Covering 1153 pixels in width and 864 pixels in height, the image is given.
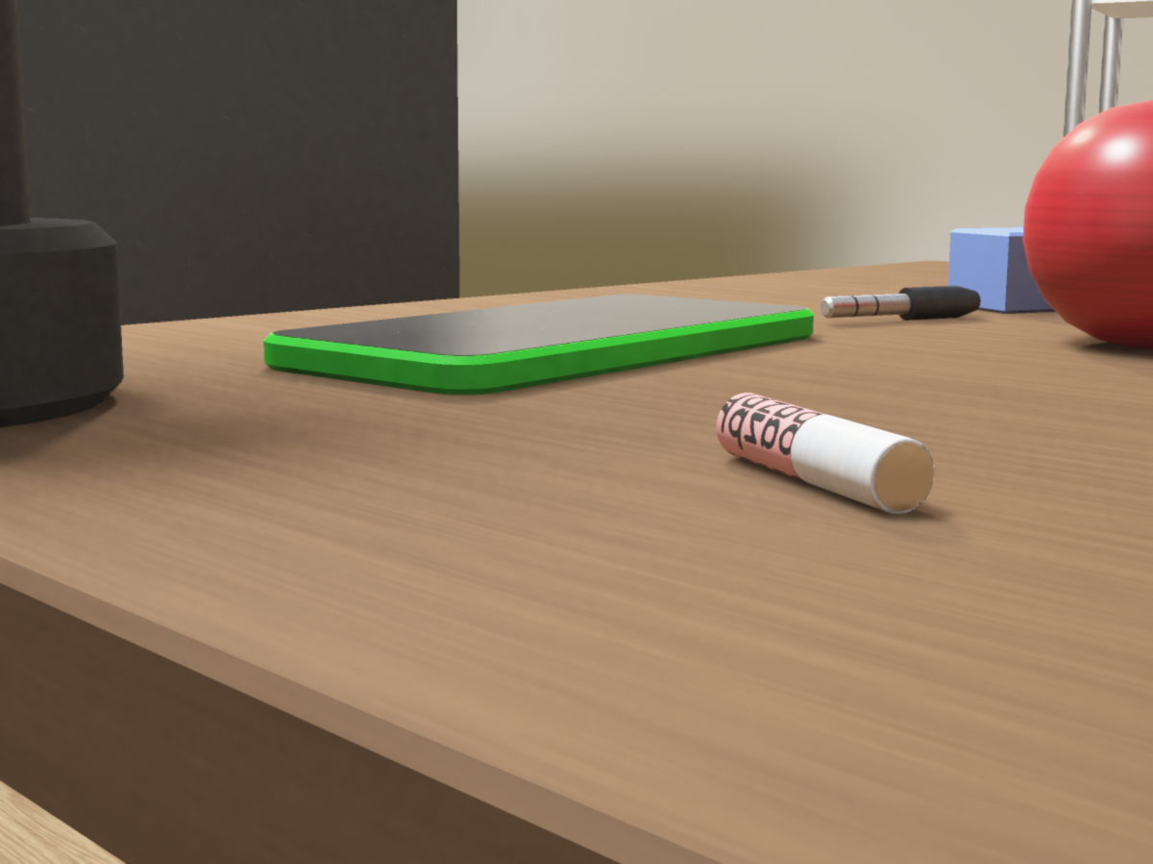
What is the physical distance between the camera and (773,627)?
15.3 cm

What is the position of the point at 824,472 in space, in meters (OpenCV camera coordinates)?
(0.035, 0.006, 0.210)

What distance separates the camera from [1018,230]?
0.478m

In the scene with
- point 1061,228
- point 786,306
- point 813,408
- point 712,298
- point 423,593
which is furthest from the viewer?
point 712,298

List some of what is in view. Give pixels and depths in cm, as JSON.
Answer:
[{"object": "phone", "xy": [531, 342], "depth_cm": 32.4}, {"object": "battery", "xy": [828, 452], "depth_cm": 20.9}]

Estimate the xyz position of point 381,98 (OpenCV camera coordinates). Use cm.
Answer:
(-68.0, -116.8, 517.7)

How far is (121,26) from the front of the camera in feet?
13.534

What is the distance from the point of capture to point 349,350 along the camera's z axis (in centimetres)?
31.8

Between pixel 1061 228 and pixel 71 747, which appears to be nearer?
pixel 71 747

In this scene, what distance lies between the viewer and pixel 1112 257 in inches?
14.10

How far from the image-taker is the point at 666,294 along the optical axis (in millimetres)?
538

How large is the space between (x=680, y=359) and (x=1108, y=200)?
110 millimetres

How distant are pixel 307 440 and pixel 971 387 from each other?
0.479 ft

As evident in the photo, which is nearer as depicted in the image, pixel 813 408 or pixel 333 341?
pixel 813 408

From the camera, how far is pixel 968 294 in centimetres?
45.6

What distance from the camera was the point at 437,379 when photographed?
0.992 ft

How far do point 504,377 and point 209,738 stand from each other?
0.168m

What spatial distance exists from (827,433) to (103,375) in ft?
0.472
